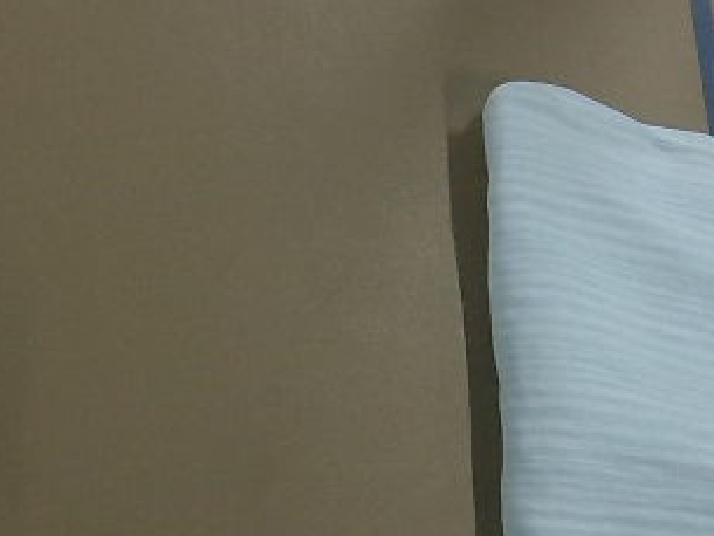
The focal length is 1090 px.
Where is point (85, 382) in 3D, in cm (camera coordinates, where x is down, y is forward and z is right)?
(3.3, 30.9, -7.8)

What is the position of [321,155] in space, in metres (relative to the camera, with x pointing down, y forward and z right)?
(-0.038, 0.366, -0.012)

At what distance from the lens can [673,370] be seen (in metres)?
0.387

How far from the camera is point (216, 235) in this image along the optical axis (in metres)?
0.341

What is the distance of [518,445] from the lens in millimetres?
355

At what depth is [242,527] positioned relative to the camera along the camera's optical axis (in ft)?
1.022

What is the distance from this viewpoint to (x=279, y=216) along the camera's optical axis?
13.86 inches

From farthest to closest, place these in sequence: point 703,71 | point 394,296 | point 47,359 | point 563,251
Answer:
point 703,71 → point 563,251 → point 394,296 → point 47,359

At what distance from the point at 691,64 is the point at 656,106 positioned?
30 mm

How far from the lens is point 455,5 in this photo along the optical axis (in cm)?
41.1

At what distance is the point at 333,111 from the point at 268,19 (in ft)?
0.131

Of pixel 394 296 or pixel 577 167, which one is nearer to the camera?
pixel 394 296

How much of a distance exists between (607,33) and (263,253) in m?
0.177

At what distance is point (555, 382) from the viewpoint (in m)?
0.368

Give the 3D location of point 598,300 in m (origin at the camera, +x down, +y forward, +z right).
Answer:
(0.011, 0.386, 0.083)

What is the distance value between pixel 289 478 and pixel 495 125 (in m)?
0.153

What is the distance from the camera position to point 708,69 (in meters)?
0.447

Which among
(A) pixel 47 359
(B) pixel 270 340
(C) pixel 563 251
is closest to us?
(A) pixel 47 359

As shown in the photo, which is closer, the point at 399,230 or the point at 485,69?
the point at 399,230

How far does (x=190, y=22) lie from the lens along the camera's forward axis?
36.6 centimetres

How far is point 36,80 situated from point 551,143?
185mm

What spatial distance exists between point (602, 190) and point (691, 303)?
0.051 m
